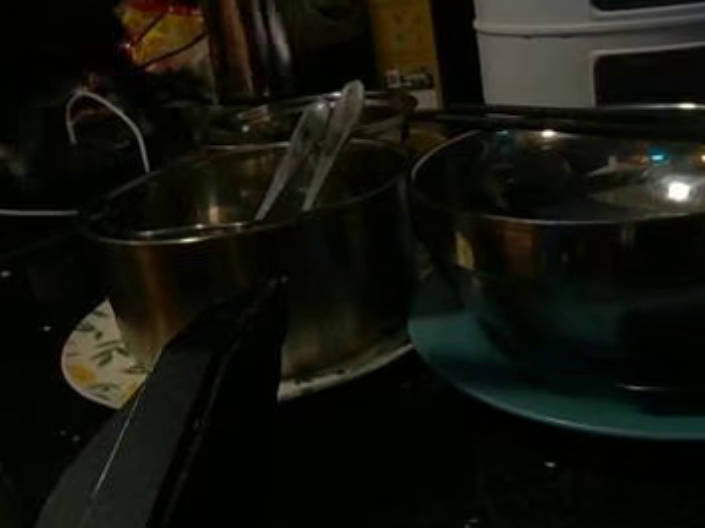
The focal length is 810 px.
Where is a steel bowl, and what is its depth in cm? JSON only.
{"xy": [178, 208], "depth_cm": 41.9}
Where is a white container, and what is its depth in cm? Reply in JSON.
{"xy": [540, 68], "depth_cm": 49.6}
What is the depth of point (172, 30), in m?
1.003
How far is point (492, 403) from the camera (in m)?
0.274
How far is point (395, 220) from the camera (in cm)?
35.7
